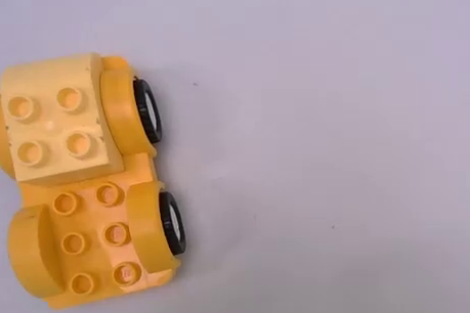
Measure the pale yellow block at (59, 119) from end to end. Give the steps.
Real size ≈ 4.5 cm
Edges: (48, 60), (71, 182)
Apparent size = sqrt((71 - 48)^2 + (182 - 60)^2) = 124 px
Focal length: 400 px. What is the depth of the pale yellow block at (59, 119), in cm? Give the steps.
Distance from the camera = focal length * real size / apparent size = 400 * 4.5 / 124 = 14.5 cm
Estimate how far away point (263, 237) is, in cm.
18.3
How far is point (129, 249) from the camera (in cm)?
15.6
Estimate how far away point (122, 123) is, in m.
0.149
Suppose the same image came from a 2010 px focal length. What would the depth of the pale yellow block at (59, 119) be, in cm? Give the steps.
Distance from the camera = focal length * real size / apparent size = 2010 * 4.5 / 124 = 72.9 cm
